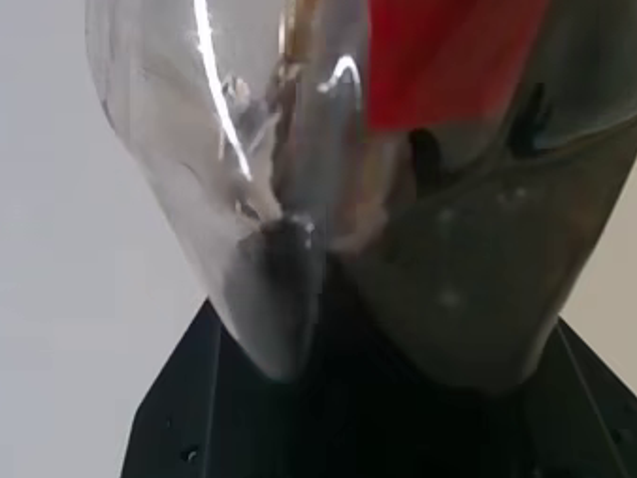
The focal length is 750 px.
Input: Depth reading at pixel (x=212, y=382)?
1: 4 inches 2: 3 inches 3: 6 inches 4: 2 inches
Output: 2
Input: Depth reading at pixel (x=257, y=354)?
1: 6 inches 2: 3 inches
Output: 2
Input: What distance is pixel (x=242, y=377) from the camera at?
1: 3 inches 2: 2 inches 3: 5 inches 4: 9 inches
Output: 1
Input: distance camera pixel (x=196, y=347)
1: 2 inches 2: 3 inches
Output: 2
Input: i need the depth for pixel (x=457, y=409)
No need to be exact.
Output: 3 inches
